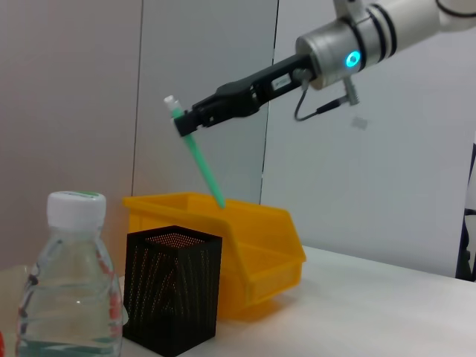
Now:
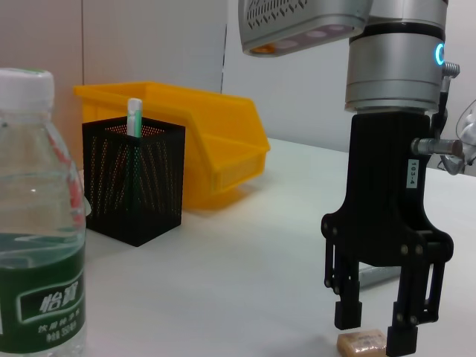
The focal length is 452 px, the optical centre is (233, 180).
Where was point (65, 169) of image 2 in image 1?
[108, 281]
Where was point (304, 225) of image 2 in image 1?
[342, 342]
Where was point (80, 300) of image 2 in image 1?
out of view
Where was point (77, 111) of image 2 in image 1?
[124, 221]
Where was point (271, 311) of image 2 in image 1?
out of view
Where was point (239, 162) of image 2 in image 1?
[274, 272]
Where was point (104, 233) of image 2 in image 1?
[139, 342]
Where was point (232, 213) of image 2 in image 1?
[267, 325]
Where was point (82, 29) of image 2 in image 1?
[134, 148]
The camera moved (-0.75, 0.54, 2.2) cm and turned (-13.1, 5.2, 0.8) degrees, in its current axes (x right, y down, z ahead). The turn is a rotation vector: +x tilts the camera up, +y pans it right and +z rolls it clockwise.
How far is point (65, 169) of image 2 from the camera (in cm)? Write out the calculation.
Same point in image 1: (108, 281)
Lens distortion: small
Corrected for the turn = (108, 281) rotated by (13.1, -5.2, -0.8) degrees = (67, 179)
Disparity in y = 179 - 169 = 10 px
Pixels from centre = 179 - 180 = -1 px
Depth = (focal length * move down - pixels from centre * move ahead) / disparity = (452 * 0.54 - (-1) * 2.2) / 10 = (244.08 - (-2.2)) / 10 = 246.28 / 10 = 24.6 cm
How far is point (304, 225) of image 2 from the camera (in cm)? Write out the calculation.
Same point in image 1: (342, 342)
Lens distortion: small
Corrected for the turn = (342, 342) rotated by (13.1, -5.2, -0.8) degrees = (296, 230)
Disparity in x = 296 - 304 = -8 px, too small to triangulate
Depth ≈ 52.6 cm
